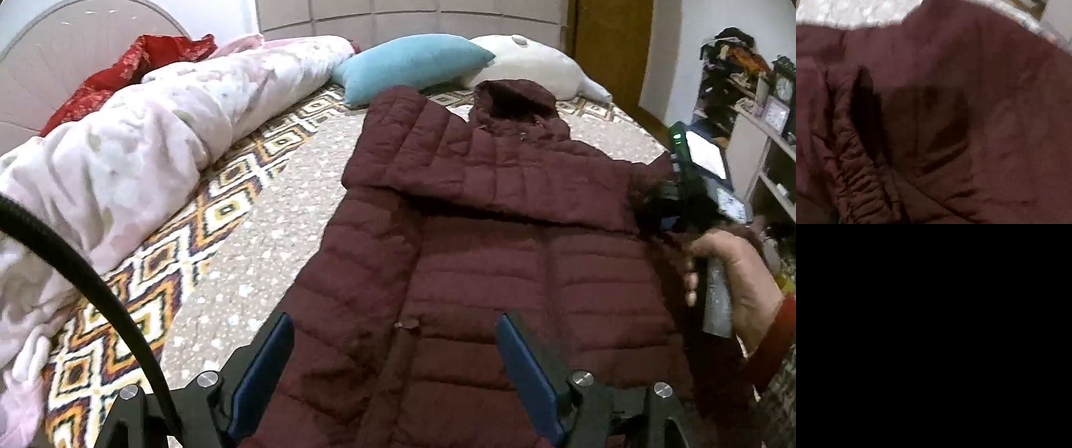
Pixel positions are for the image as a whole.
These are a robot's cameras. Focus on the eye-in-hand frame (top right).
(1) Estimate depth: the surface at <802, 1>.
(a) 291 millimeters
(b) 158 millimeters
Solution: a
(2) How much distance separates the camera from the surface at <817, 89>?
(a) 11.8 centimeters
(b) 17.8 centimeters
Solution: a
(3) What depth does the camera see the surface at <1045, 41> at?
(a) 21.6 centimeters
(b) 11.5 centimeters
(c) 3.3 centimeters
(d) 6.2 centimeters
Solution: a
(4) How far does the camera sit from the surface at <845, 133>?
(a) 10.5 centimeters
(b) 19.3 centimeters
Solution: a
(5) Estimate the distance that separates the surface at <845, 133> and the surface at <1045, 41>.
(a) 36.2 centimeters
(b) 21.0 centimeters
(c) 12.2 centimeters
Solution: b
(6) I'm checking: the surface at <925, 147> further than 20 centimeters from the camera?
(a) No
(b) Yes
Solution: a
